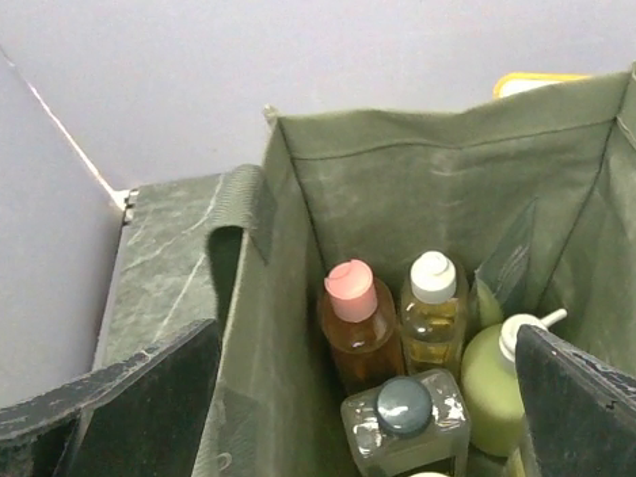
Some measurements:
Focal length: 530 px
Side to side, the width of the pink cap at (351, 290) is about 2.9 cm.
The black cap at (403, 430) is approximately 3.3 cm in width.
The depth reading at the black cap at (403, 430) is 30.5 cm.
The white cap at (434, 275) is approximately 3.1 cm in width.
